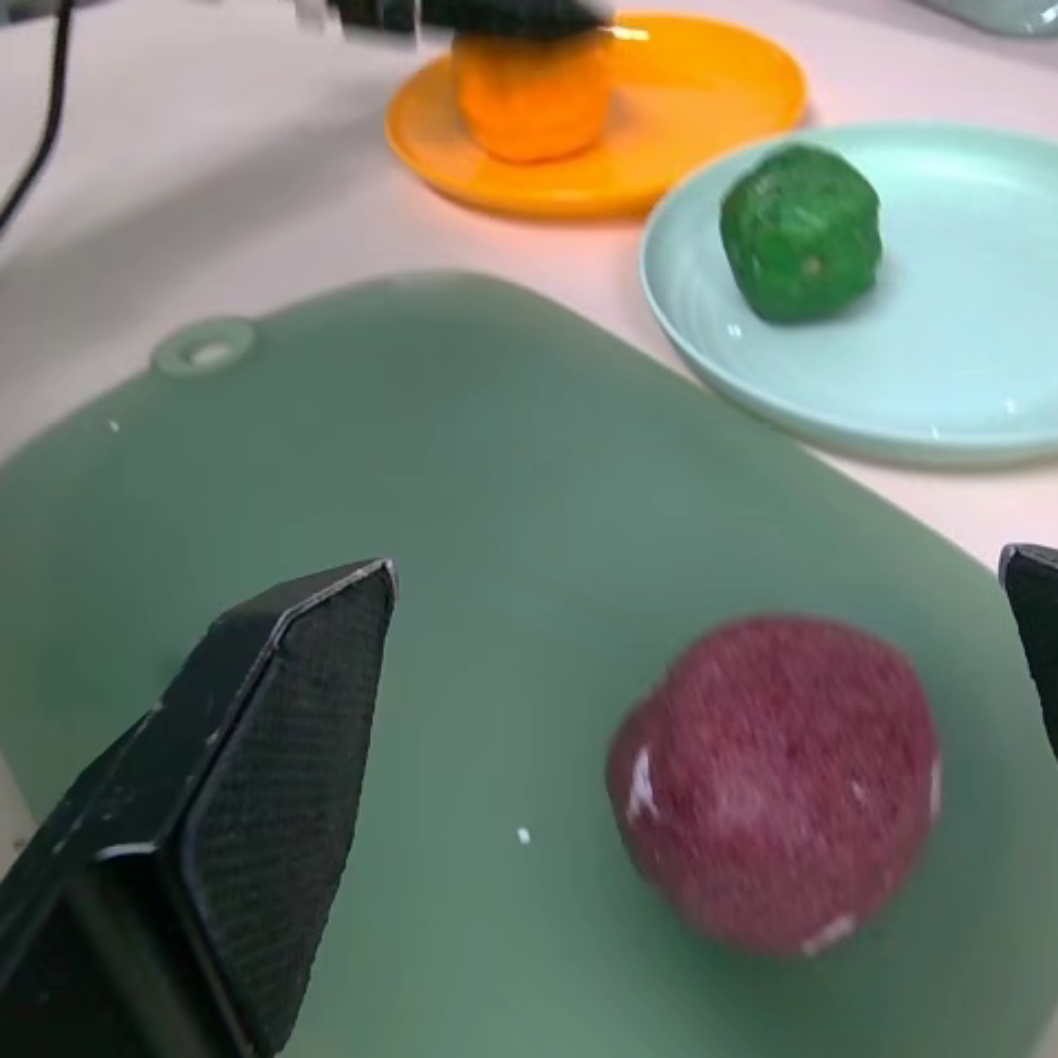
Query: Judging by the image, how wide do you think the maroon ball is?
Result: 2.3 inches.
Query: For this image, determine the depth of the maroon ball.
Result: 5.6 inches.
